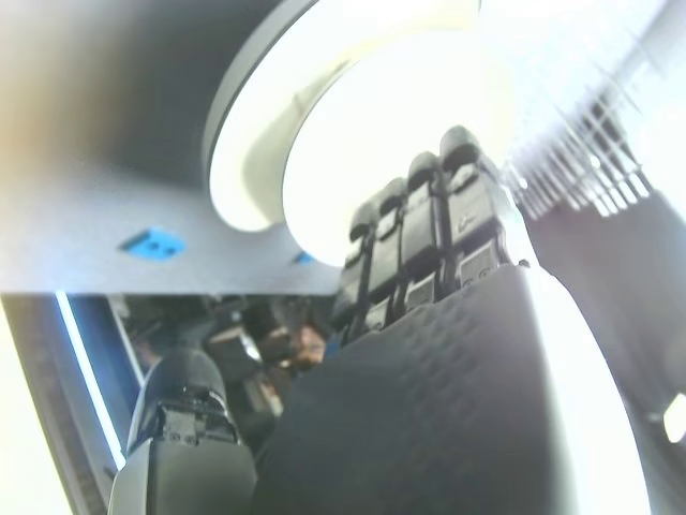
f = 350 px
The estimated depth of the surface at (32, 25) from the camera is 11.8 cm.
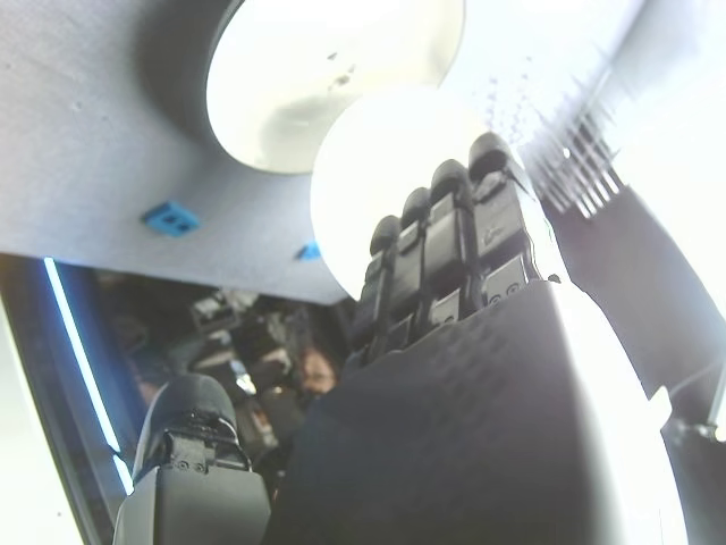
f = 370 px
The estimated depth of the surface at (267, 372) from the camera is 253.6 cm.
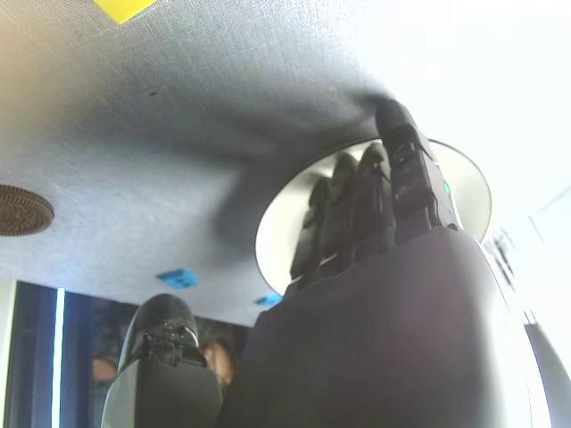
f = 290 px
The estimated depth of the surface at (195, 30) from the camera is 10.7 cm.
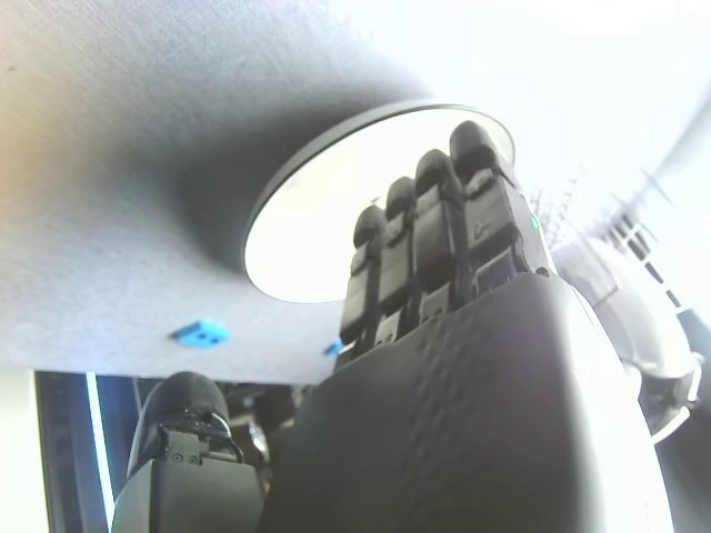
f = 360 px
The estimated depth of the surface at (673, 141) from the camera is 38.4 cm.
